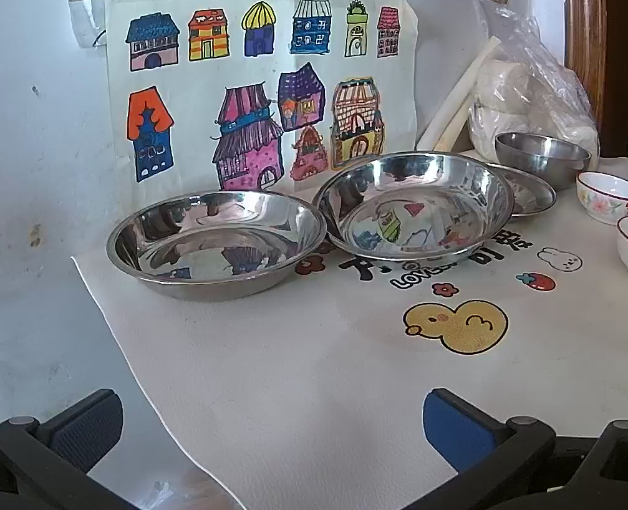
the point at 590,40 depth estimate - 0.625 meters
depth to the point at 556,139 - 0.543 meters
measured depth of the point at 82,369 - 0.414 meters
